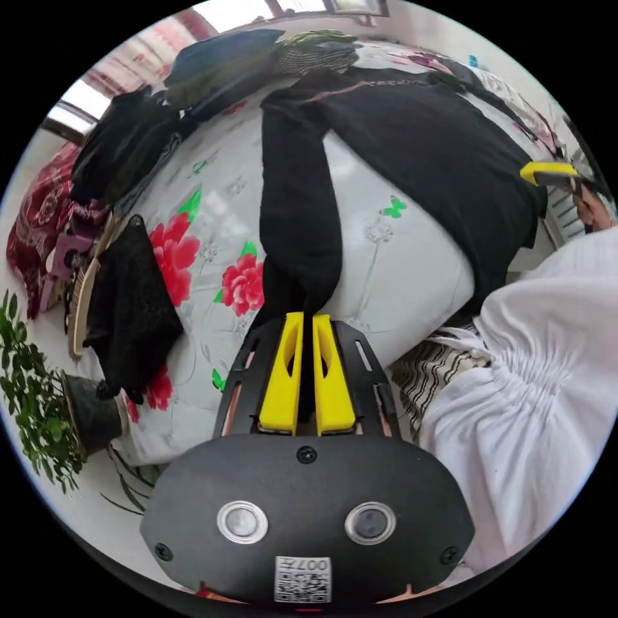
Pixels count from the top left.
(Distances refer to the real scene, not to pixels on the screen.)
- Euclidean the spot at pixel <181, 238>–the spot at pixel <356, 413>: 36.6 cm.
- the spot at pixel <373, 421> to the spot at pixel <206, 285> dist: 27.1 cm.
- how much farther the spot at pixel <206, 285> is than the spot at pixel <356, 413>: 18.2 cm.
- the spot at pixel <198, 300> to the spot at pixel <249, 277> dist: 9.5 cm.
